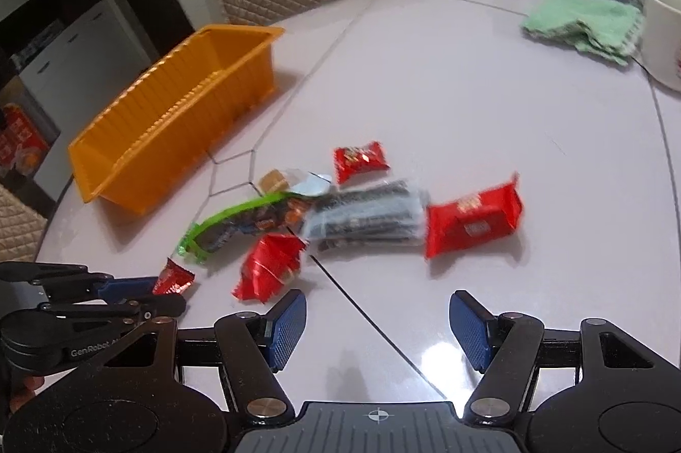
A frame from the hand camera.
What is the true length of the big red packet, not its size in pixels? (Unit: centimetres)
6.0 cm
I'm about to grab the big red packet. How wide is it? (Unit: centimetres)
3.0 cm
